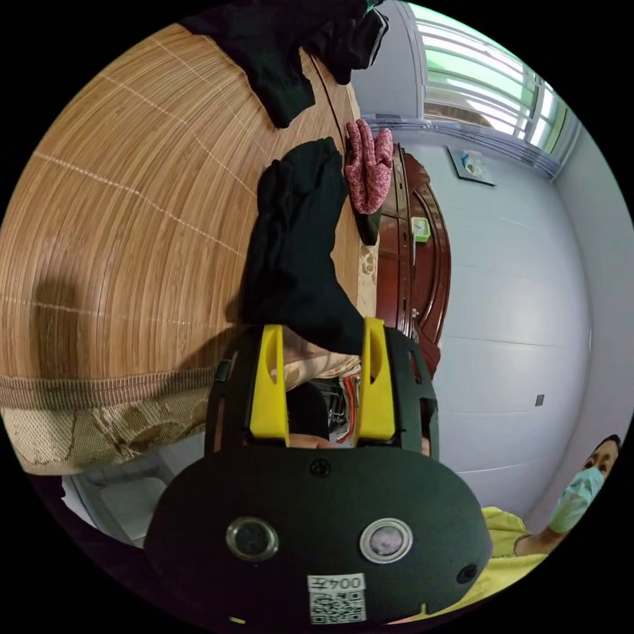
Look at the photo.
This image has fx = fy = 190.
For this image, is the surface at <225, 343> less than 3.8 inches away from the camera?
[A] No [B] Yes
[A]
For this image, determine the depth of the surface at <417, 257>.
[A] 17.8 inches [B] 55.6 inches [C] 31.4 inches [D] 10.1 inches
[B]
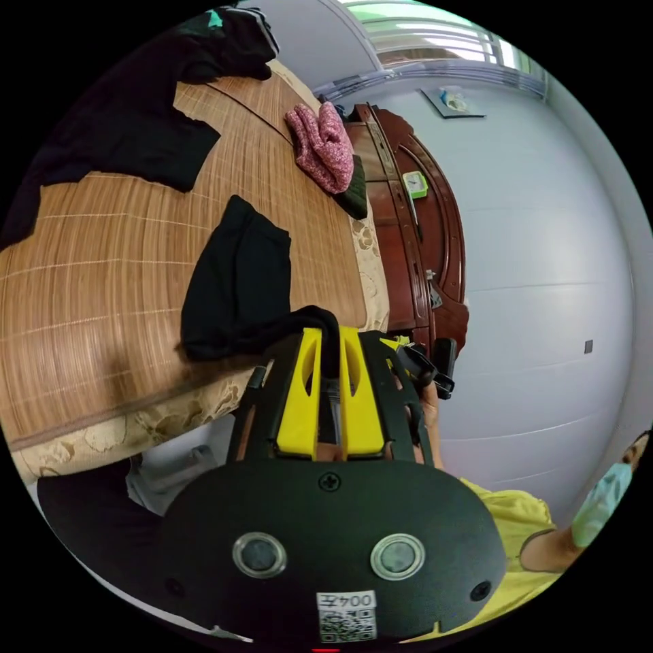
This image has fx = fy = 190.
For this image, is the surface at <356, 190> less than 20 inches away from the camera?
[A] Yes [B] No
[B]
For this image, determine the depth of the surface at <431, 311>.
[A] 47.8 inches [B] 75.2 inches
[A]
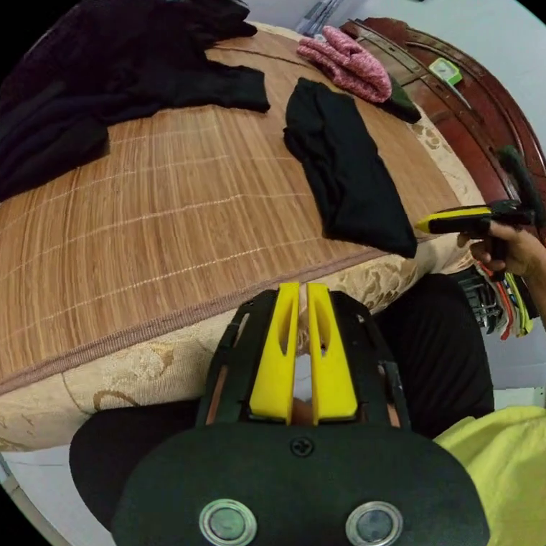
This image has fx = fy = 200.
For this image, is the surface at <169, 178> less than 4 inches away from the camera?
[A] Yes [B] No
[B]
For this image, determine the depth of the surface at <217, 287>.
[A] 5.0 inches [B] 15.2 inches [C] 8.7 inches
[C]
